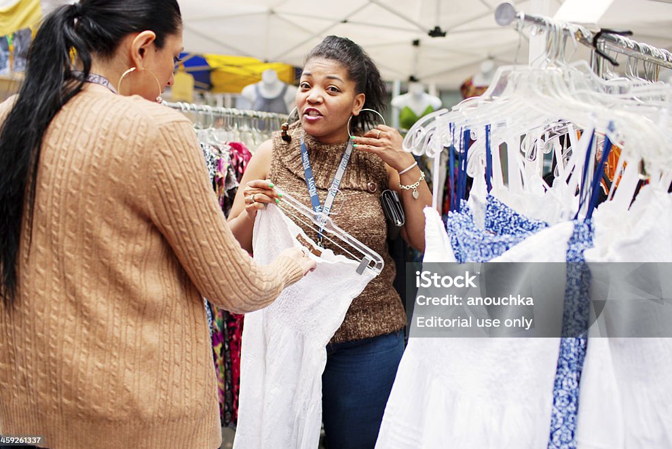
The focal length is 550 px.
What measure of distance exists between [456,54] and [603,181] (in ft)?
10.5

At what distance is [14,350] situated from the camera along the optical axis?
913 mm

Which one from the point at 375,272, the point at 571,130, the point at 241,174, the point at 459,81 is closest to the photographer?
the point at 571,130

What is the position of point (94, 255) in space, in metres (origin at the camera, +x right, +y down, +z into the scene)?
(-0.38, 0.05, 0.87)

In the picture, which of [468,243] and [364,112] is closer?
[468,243]

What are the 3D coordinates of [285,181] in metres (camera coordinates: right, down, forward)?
(-0.14, -0.12, 1.52)

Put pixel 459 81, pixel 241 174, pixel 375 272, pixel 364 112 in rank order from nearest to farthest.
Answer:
pixel 375 272 < pixel 364 112 < pixel 241 174 < pixel 459 81

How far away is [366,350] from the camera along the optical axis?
1.47m

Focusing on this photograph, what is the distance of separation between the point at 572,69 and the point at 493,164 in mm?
238

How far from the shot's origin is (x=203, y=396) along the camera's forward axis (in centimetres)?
98

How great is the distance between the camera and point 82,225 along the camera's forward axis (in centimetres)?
86

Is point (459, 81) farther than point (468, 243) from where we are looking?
Yes

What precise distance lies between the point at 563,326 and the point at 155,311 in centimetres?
67

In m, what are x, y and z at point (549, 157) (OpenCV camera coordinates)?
(1.35, -0.42, 3.46)

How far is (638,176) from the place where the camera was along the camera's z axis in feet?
3.06

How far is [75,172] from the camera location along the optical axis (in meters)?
0.84

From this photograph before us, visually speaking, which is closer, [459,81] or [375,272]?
[375,272]

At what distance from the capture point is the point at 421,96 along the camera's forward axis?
4.01 m

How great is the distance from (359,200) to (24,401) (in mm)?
884

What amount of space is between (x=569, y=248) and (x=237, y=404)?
1.64m

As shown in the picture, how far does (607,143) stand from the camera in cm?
89

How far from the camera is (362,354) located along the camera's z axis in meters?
1.47

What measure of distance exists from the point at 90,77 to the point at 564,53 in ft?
2.58
